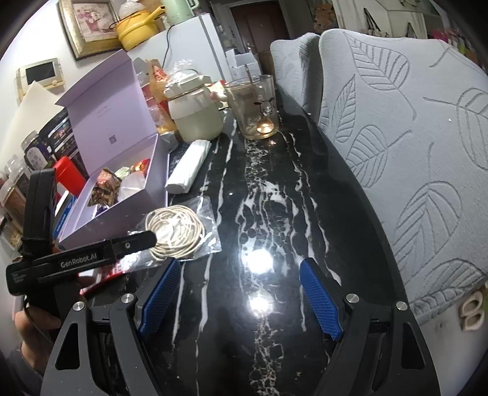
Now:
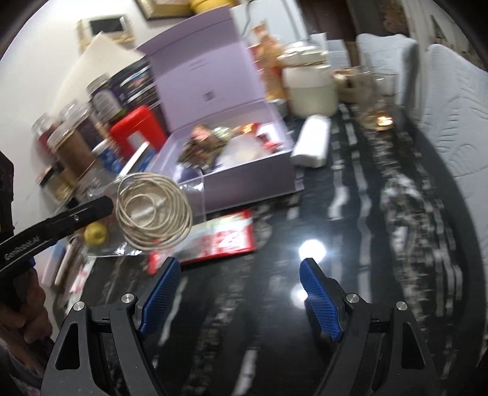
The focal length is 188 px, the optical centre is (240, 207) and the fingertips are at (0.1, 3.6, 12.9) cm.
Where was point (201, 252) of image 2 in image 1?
[101, 276]
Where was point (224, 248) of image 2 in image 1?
[114, 271]
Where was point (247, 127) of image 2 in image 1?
[138, 165]
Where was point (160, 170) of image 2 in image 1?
[79, 214]
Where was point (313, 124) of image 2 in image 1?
[190, 151]
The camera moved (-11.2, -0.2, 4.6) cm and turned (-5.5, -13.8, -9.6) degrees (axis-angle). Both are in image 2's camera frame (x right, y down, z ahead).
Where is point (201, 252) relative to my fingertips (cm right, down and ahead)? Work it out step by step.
In image 1: (101, 276)
Lens distortion: too large to triangulate
Depth by eye ≈ 20.1 cm
Right of the camera ≈ -4.3 cm
Down from the camera ≈ 4.9 cm
Offset = (right, down, depth) − fingertips = (-4.3, 4.9, 20.1) − (0.1, 3.6, 12.9) = (-4.4, 1.3, 7.2) cm
Would the fingertips close on that exact spot? no
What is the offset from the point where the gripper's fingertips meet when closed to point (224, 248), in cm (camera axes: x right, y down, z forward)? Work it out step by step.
In image 1: (114, 271)
Lens distortion: too large to triangulate
Depth by eye ≈ 19.7 cm
Right of the camera = (x − centre x) × depth / focal length = (224 − 240) × 19.7 / 188 = -1.7 cm
Down from the camera = (y − centre y) × depth / focal length = (248 − 207) × 19.7 / 188 = 4.3 cm
Offset = (right, down, depth) − fingertips = (-1.7, 4.3, 19.7) − (0.1, 3.6, 12.9) = (-1.8, 0.7, 6.8) cm
Would the fingertips close on that exact spot? no
